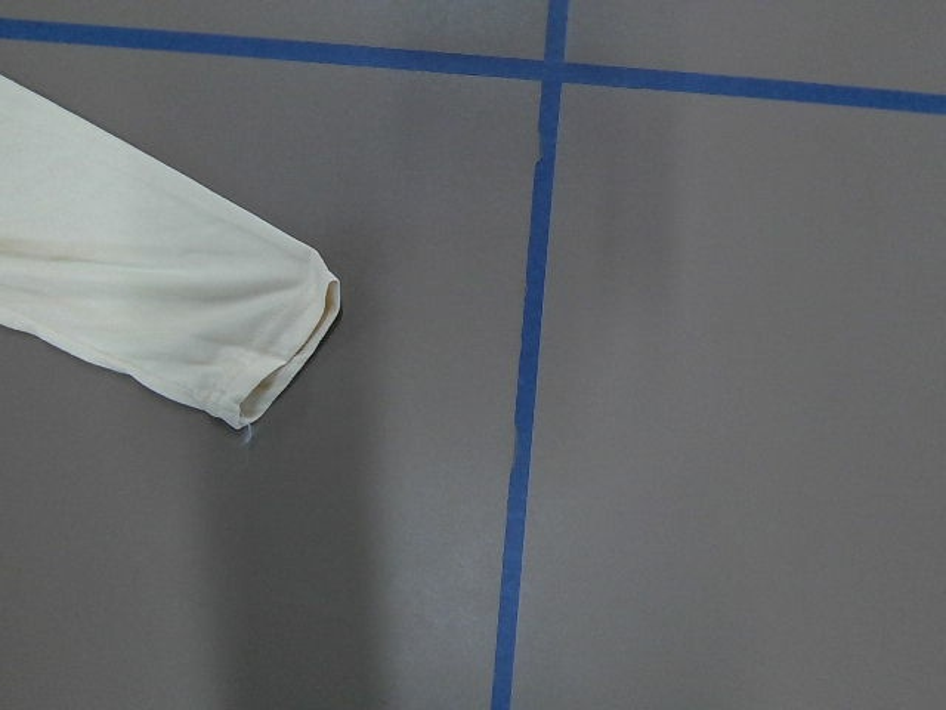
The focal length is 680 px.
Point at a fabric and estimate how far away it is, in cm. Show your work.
Pixel: (139, 272)
Edge pixels: (82, 357), (179, 175)
Size in the image = sqrt((179 - 82)^2 + (357 - 175)^2) = 206 px
True size ≈ 10.4 cm
Depth = focal length * true size / size in the image = 680 * 10.4 / 206 = 34.3 cm
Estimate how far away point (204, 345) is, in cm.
34.3
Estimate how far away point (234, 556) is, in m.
0.354
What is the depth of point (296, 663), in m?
0.357
